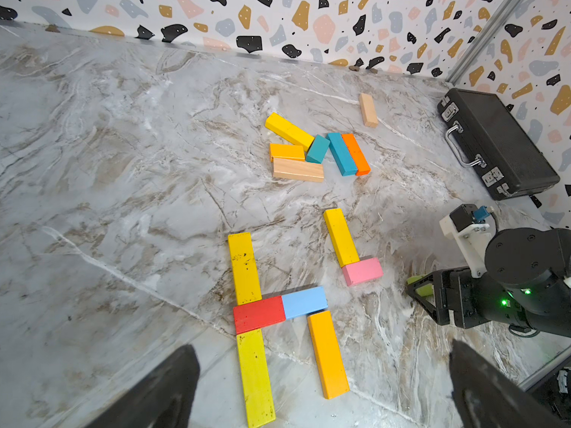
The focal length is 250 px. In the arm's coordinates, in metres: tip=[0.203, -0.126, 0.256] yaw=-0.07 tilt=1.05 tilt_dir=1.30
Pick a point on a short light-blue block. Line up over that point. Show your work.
Short light-blue block: pixel (303, 302)
Going straight down, the gripper lands at: (251, 371)
Error right in the picture: about 0.056 m
Error up in the picture: about 0.073 m
Picture right, in the arm's axes = (cos(yaw), sin(yaw)) = (cos(-0.07), sin(-0.07)) = (0.998, -0.070)
Picture up, in the arm's axes = (-sin(yaw), cos(yaw)) = (0.070, 0.998)
Move = error right * picture right + error up * picture up = 0.056 * (0.998, -0.070) + 0.073 * (0.070, 0.998) = (0.061, 0.069) m
New position = tip + move = (0.203, -0.126) + (0.061, 0.069) = (0.264, -0.057) m
Length of the move = sqrt(0.061^2 + 0.069^2) = 0.092 m
Lined up to begin with (within 0.02 m)? 0.092 >= 0.02, so no
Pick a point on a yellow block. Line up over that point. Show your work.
Yellow block: pixel (333, 376)
Going straight down, the gripper lands at: (251, 371)
Error right in the picture: about 0.098 m
Error up in the picture: about -0.004 m
Picture right, in the arm's axes = (cos(yaw), sin(yaw)) = (cos(-0.07), sin(-0.07)) = (0.998, -0.070)
Picture up, in the arm's axes = (-sin(yaw), cos(yaw)) = (0.070, 0.998)
Move = error right * picture right + error up * picture up = 0.098 * (0.998, -0.070) + (-0.004) * (0.070, 0.998) = (0.098, -0.011) m
New position = tip + move = (0.203, -0.126) + (0.098, -0.011) = (0.301, -0.137) m
Length of the move = sqrt(0.098^2 + (-0.011)^2) = 0.099 m
Lined up to begin with (within 0.02 m)? 0.099 >= 0.02, so no
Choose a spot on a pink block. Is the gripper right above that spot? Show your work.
Pink block: pixel (363, 271)
Going straight down, the gripper lands at: (251, 371)
Error right in the picture: about 0.149 m
Error up in the picture: about 0.124 m
Picture right, in the arm's axes = (cos(yaw), sin(yaw)) = (cos(-0.07), sin(-0.07)) = (0.998, -0.070)
Picture up, in the arm's axes = (-sin(yaw), cos(yaw)) = (0.070, 0.998)
Move = error right * picture right + error up * picture up = 0.149 * (0.998, -0.070) + 0.124 * (0.070, 0.998) = (0.157, 0.113) m
New position = tip + move = (0.203, -0.126) + (0.157, 0.113) = (0.360, -0.013) m
Length of the move = sqrt(0.157^2 + 0.113^2) = 0.193 m
Lined up (within 0.02 m)? 0.193 >= 0.02, so no
